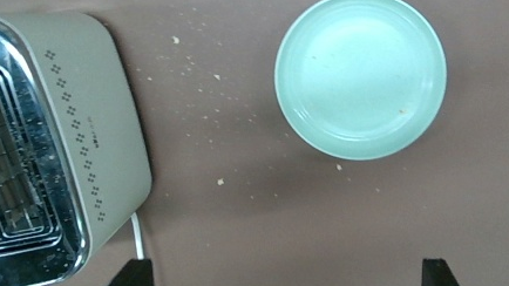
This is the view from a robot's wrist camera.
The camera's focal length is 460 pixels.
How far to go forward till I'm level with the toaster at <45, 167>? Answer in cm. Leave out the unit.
22
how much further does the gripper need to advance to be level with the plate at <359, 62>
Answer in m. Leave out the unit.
0.39
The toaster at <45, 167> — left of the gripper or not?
yep
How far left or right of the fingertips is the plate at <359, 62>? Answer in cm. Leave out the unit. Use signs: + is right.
6
